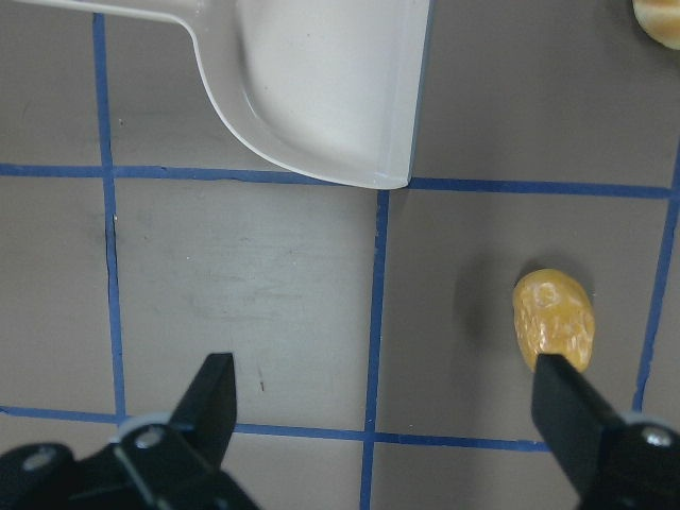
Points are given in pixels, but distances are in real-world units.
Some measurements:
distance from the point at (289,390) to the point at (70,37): 0.361 meters
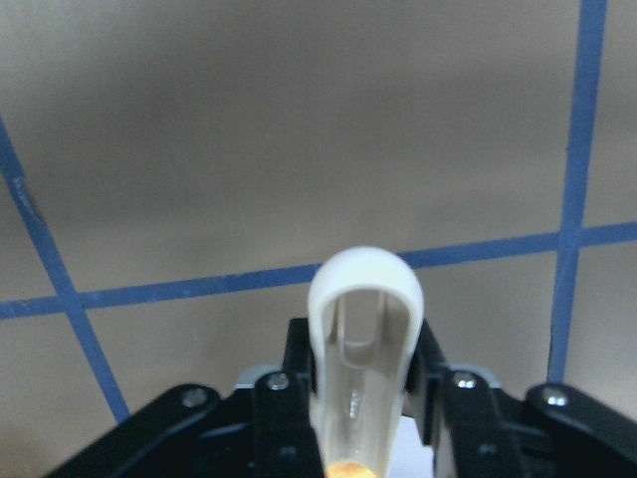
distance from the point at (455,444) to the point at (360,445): 0.095 meters
